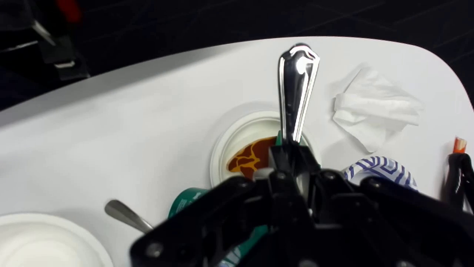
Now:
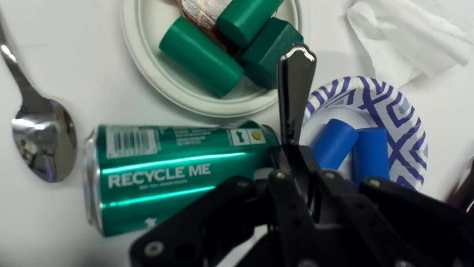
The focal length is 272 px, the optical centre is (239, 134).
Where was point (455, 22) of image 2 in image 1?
[401, 98]
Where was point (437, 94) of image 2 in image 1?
[408, 130]
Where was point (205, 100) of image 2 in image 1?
hidden
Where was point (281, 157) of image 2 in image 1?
on the gripper
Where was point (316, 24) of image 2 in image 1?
[316, 133]
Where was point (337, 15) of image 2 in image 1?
[327, 119]
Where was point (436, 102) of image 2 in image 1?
[409, 135]
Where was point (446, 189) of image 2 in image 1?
[438, 186]
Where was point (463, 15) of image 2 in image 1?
[404, 70]
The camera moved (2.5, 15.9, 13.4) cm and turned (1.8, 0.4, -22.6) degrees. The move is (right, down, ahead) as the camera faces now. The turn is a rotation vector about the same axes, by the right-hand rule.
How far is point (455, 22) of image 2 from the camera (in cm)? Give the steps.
Same point in image 1: (401, 98)
Lens distortion: small
Without the rotation = (401, 98) rotated by (-1.8, -0.4, 22.6) degrees = (398, 171)
Shift in y = 171 − 22 = 149 px
Pixels from centre = 171 − 134 = 37 px
Depth = (focal length × move down − pixels from centre × move ahead) ÷ shift = (272 × 15.9 − 37 × 13.4) ÷ 149 = (4324.8 − 495.8) ÷ 149 = 3829 ÷ 149 = 25.7 cm
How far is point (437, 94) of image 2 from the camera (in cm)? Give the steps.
Same point in image 1: (408, 130)
Lens distortion: small
Without the rotation = (408, 130) rotated by (-1.8, -0.4, 22.6) degrees = (393, 203)
Shift in y = 203 − 94 = 109 px
Pixels from centre = 203 − 134 = 69 px
Depth = (focal length × move down − pixels from centre × move ahead) ÷ shift = (272 × 15.9 − 69 × 13.4) ÷ 109 = (4324.8 − 924.6) ÷ 109 = 3400.2 ÷ 109 = 31.2 cm
